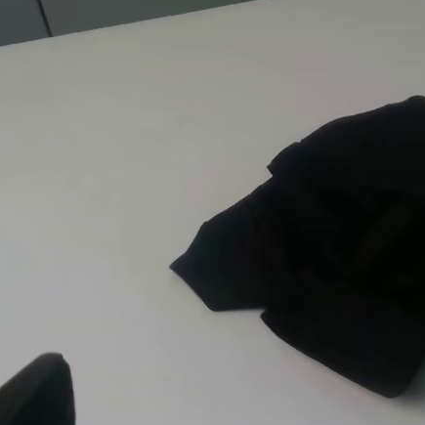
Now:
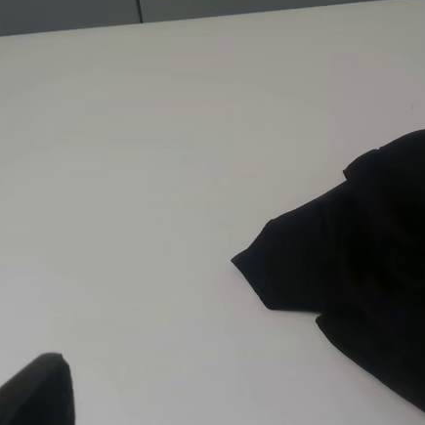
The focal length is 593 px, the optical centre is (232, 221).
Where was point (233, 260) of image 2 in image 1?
[171, 266]
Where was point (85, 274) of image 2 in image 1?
[18, 301]
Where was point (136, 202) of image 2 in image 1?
[64, 221]
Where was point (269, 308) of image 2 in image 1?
[212, 309]
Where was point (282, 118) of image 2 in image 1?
[205, 120]
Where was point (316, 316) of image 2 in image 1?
[259, 312]
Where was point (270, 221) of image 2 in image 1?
[204, 223]
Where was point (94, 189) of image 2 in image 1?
[18, 212]
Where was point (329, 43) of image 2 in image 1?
[243, 41]
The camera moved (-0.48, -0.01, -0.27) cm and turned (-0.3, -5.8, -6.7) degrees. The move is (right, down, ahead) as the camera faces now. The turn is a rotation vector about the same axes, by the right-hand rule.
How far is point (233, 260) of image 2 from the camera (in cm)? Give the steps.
Same point in image 1: (171, 266)
Lens distortion: small
Without the rotation = (171, 266) rotated by (0.3, 5.8, 6.7) degrees = (227, 259)
Disparity in x = 227 - 233 = -6 px, too small to triangulate
Estimated depth: about 45.5 cm
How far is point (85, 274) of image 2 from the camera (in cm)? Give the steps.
Same point in image 1: (18, 301)
Lens distortion: small
Without the rotation = (18, 301) rotated by (0.3, 5.8, 6.7) degrees = (76, 274)
Disparity in x = 76 - 85 = -9 px, too small to triangulate
Estimated depth: about 45.9 cm
